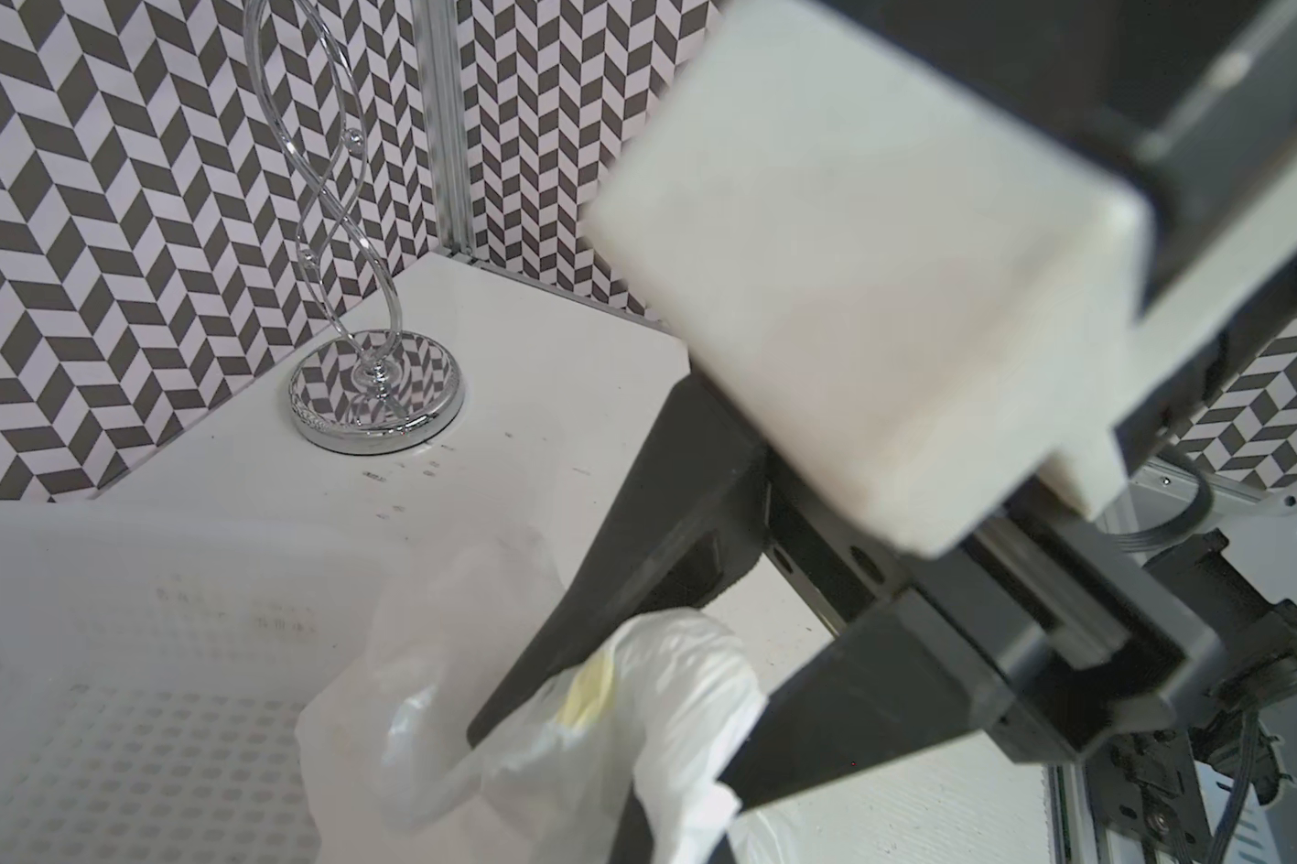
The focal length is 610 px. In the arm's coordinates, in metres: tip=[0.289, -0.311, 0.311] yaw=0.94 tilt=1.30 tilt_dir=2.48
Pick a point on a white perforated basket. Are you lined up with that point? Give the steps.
White perforated basket: at (3, 753)
Spot straight below the gripper: (627, 771)
Gap right in the picture ≈ -0.322 m
Gap up in the picture ≈ 0.102 m
Picture right, in the arm's axes = (cos(yaw), sin(yaw)) = (cos(0.94), sin(0.94)) = (0.590, 0.808)
Picture up, in the arm's axes = (-sin(yaw), cos(yaw)) = (-0.808, 0.590)
Move = gap right · picture right + gap up · picture up = -0.322 · (0.590, 0.808) + 0.102 · (-0.808, 0.590) = (-0.272, -0.200) m
Target = tip + move = (0.289, -0.311) + (-0.272, -0.200) = (0.017, -0.511) m
Distance to move = √((-0.272)² + (-0.200)²) = 0.338 m
Lined up (within 0.02 m)? 0.338 ≥ 0.02, so no
